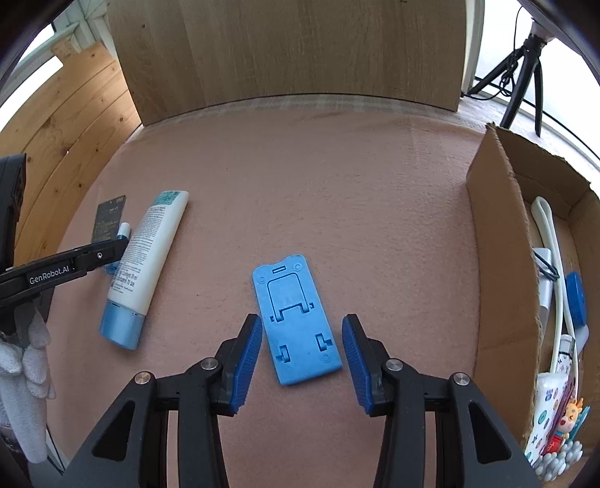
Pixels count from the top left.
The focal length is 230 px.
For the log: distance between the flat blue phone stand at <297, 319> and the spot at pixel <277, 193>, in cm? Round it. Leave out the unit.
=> 10
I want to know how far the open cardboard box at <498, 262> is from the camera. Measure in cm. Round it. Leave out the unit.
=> 10
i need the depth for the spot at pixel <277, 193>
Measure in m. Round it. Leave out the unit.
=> 0.18
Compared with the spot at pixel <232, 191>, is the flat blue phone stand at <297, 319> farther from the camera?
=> no
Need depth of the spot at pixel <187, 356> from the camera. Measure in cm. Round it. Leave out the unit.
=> 14
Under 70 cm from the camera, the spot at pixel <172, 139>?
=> yes
